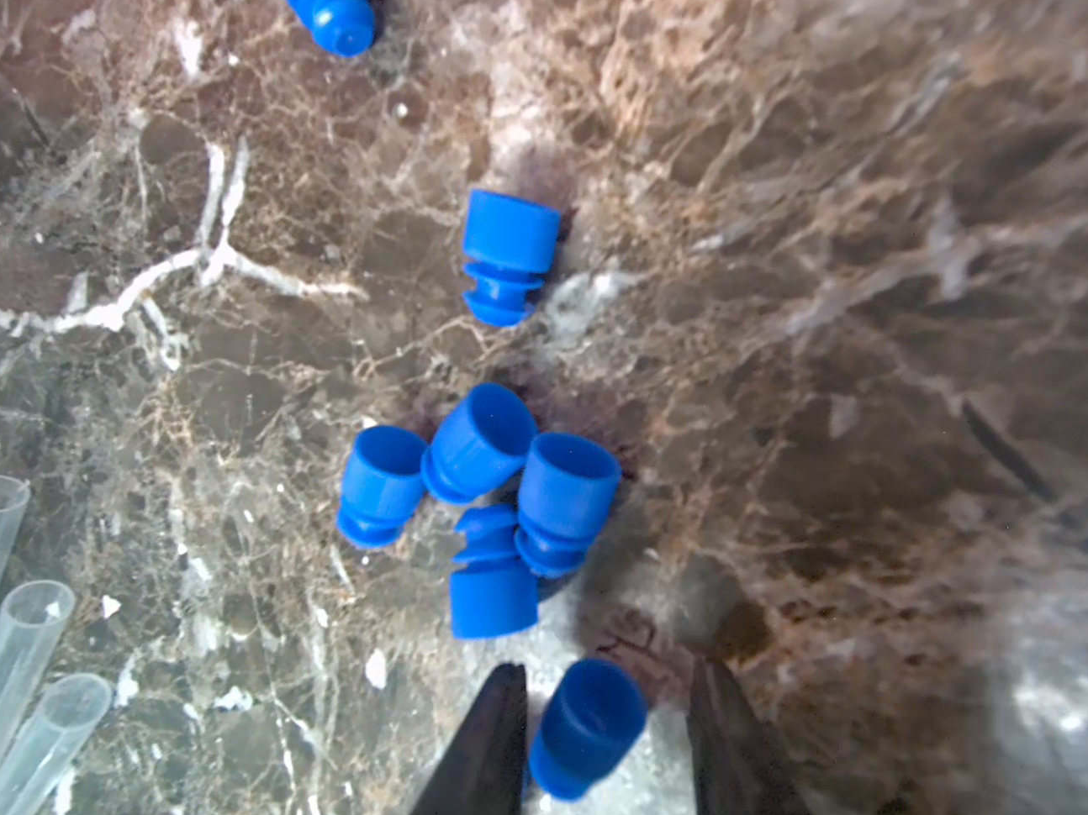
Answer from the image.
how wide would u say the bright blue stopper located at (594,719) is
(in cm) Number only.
1.4
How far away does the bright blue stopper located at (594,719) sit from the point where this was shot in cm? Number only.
9.1
